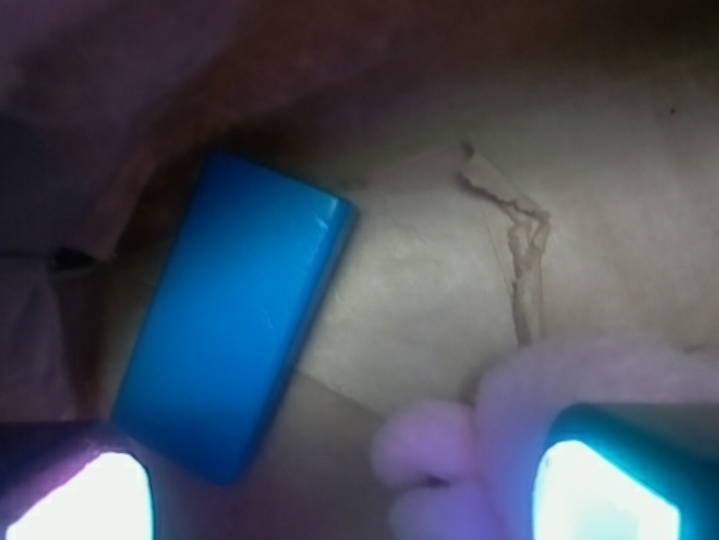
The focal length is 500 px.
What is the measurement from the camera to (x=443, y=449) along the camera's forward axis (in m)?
0.091

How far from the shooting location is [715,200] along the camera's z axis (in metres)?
0.105

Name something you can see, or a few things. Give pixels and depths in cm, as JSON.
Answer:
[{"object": "pink plush bunny", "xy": [511, 416], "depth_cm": 8.9}, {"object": "blue block", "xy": [236, 312], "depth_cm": 10.3}]

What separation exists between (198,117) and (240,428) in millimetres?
68

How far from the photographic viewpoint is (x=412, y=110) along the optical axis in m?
0.115

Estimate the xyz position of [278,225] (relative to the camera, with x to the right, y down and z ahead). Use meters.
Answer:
(-0.016, -0.009, 0.103)

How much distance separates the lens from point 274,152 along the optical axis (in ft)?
0.383

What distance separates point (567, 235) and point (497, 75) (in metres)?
0.038

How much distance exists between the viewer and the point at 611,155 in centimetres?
10.9

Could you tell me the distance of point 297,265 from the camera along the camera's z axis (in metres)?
0.102

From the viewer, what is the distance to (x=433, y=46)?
0.110 metres

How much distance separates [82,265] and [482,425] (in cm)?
9.6

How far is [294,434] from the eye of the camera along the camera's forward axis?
0.116m

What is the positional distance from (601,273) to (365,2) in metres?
0.075

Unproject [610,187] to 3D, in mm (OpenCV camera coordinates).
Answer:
(54, -18, 109)
